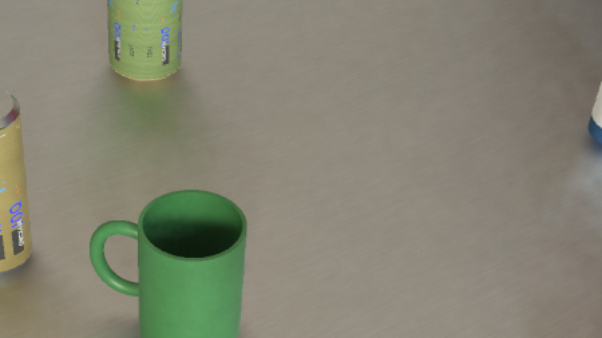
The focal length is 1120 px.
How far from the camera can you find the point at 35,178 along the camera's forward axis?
0.91 metres

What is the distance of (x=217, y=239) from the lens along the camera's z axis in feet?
2.58

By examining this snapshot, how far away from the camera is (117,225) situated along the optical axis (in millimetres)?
753

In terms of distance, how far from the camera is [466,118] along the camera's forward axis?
3.381 feet

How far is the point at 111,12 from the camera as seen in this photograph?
99.8 cm
